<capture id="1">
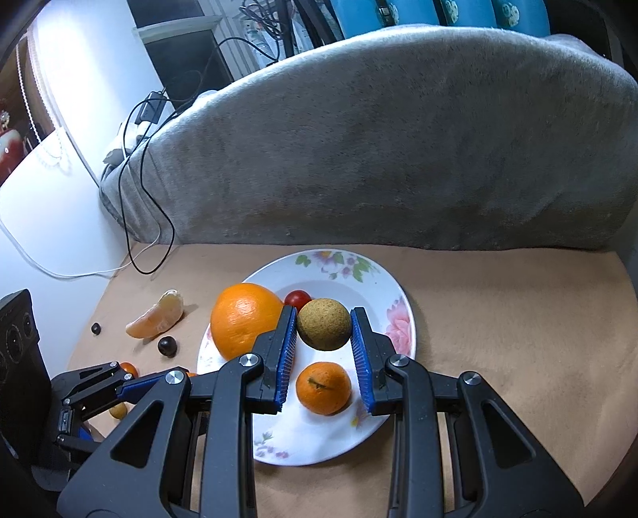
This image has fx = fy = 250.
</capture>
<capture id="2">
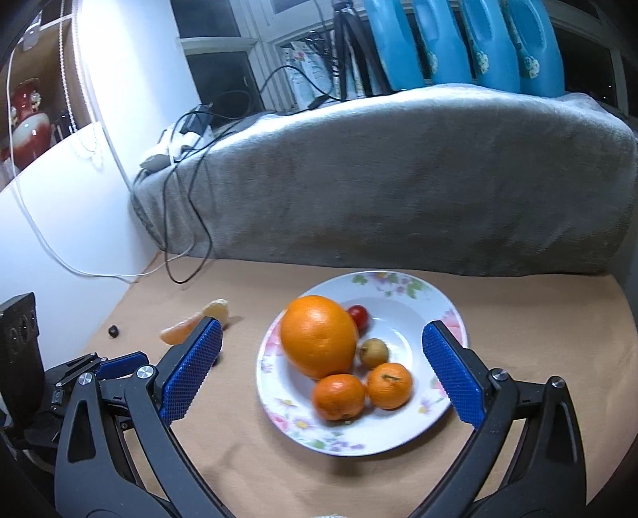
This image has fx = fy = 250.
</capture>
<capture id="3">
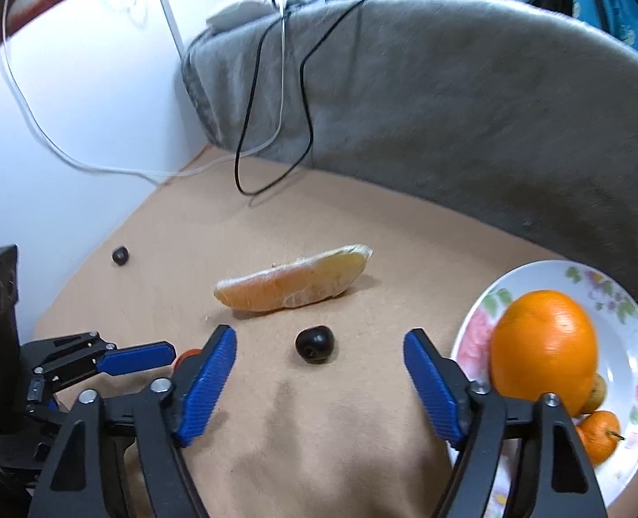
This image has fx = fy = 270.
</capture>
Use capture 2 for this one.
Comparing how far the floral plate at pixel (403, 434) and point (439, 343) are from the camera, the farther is the floral plate at pixel (403, 434).
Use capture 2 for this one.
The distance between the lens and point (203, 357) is 8.5cm.
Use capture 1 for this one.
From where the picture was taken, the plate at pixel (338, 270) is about 20.7cm away.
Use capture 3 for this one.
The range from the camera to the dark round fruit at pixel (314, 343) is 15.8cm.
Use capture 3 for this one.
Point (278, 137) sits 31.7cm from the camera.
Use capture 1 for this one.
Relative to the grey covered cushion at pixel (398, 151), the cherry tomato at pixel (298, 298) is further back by 4.2cm.
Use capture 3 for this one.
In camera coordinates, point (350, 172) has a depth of 28.3cm.
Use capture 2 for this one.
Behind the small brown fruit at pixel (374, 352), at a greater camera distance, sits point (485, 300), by 2.8cm.
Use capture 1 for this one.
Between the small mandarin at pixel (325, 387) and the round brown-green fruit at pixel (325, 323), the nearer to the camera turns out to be the round brown-green fruit.
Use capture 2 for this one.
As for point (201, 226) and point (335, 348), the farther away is point (201, 226).
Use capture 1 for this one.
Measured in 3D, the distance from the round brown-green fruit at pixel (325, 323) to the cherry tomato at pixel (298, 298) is 9.7cm.
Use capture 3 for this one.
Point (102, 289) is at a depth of 25.7cm.
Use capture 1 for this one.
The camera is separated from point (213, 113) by 17.8cm.
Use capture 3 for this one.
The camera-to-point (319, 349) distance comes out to 15.7cm.
